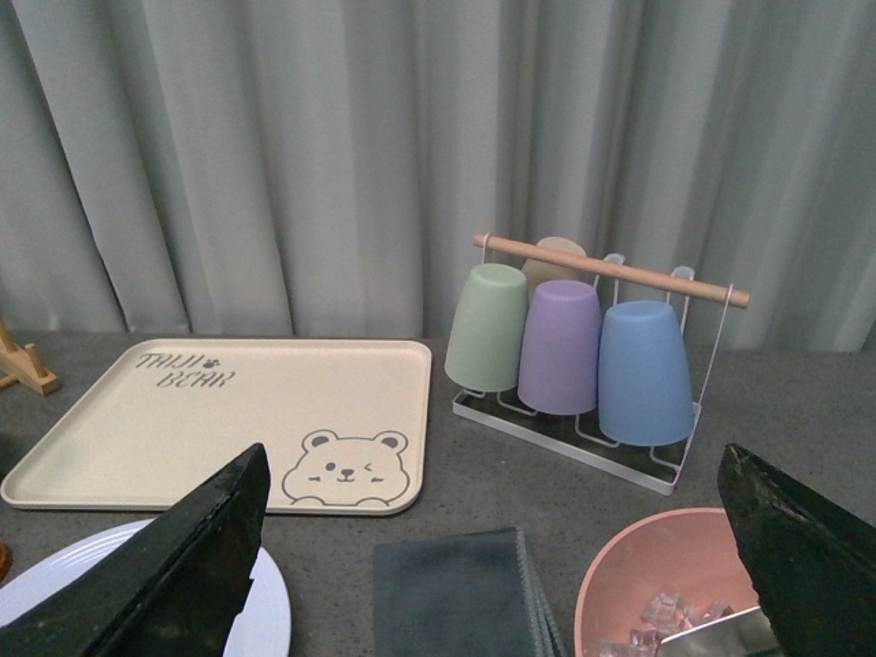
The forward distance from the fingertips along the gripper's pointing direction to the pink bowl at (656, 582) is 14.6 centimeters.
The forward distance from the fingertips along the gripper's pointing direction to the cup rack at (613, 270) is 37.7 centimeters.
To center on the cup rack at (613, 270), the arm must translate right.
The left/right displacement of the pink bowl at (656, 582) relative to the tool tip is 13.1 centimeters to the right.
